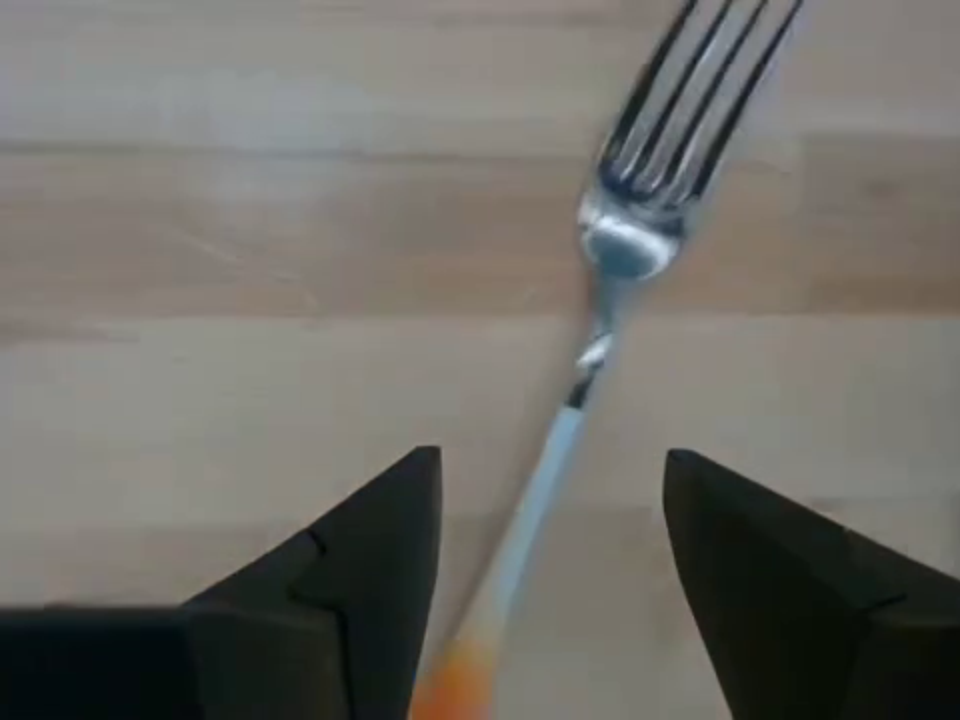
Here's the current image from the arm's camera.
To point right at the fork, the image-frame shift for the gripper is up.
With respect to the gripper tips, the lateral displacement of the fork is 27 mm right.
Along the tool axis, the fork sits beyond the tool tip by 59 mm.
